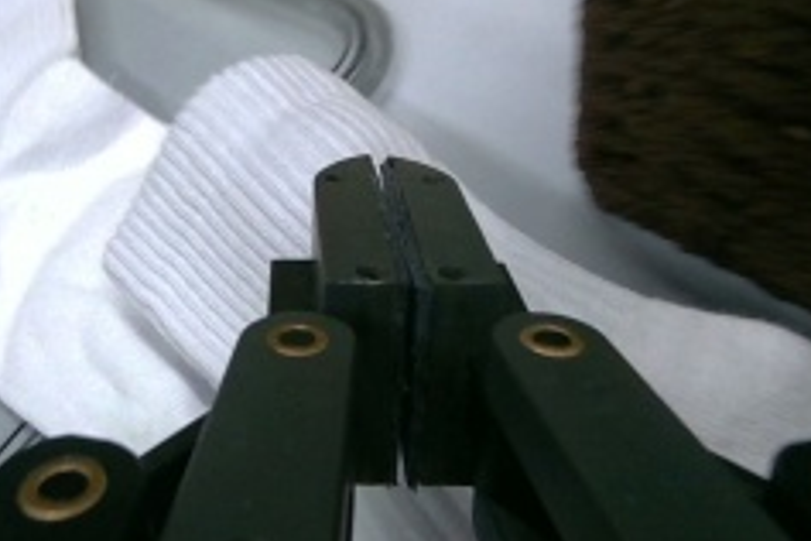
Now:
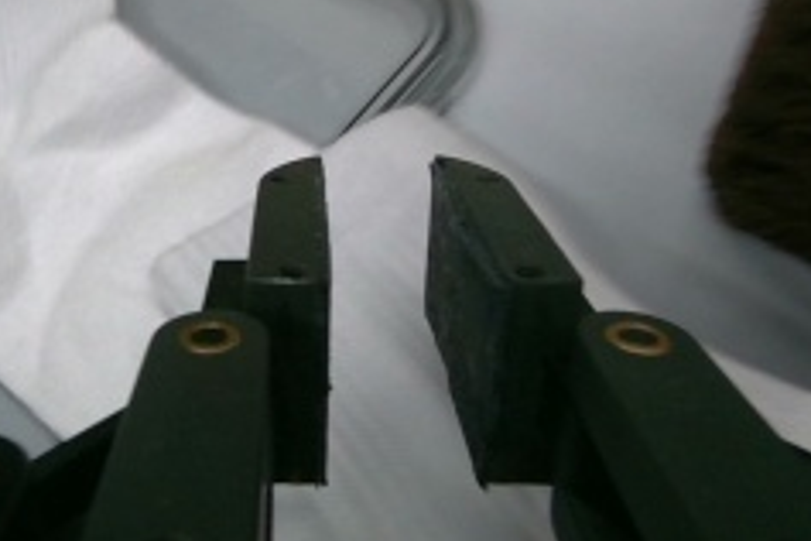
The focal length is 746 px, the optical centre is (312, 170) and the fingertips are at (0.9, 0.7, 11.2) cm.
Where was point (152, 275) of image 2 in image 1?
[103, 275]
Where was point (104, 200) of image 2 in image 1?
[64, 214]
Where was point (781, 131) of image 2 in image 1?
[622, 123]
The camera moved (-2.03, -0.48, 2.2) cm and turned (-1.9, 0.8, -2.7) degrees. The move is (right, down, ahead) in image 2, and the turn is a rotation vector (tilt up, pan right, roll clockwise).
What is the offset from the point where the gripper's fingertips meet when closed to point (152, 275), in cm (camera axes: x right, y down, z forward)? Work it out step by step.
Same point in image 1: (103, 275)
Lens distortion: small
With the camera's turn undone = (103, 275) rotated by (1.9, -0.8, 2.7) degrees = (88, 240)
Parallax in x = 88 - 152 = -64 px
Pixels from centre = 88 - 312 = -224 px
Depth = (focal length * move right - pixels from centre * move ahead) / parallax = (746 * (-2.03) - (-224) * 2.2) / (-64) = (-1514.38 - (-492.8)) / (-64) = -1021.58 / (-64) = 16.0 cm
Right of the camera = (x - centre x) * depth / focal length = (152 - 312) * 16.0 / 746 = -3.4 cm
Down from the camera = (y - centre y) * depth / focal length = (275 - 170) * 16.0 / 746 = 2.3 cm
Offset = (right, down, depth) - fingertips = (-3.4, 2.3, 16.0) - (0.9, 0.7, 11.2) = (-4.3, 1.6, 4.8) cm
Would the fingertips close on that exact spot? no
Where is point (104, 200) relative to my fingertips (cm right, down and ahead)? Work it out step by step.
Same point in image 1: (64, 214)
Lens distortion: small
With the camera's turn undone = (64, 214) rotated by (1.9, -0.8, 2.7) degrees = (51, 177)
Parallax in x = 51 - 104 = -53 px
Pixels from centre = 51 - 312 = -261 px
Depth = (focal length * move right - pixels from centre * move ahead) / parallax = (746 * (-2.03) - (-261) * 2.2) / (-53) = (-1514.38 - (-574.2)) / (-53) = -940.18 / (-53) = 17.7 cm
Right of the camera = (x - centre x) * depth / focal length = (104 - 312) * 17.7 / 746 = -4.9 cm
Down from the camera = (y - centre y) * depth / focal length = (200 - 170) * 17.7 / 746 = 0.7 cm
Offset = (right, down, depth) - fingertips = (-4.9, 0.7, 17.7) - (0.9, 0.7, 11.2) = (-5.8, 0.0, 6.5) cm
Would the fingertips close on that exact spot? no
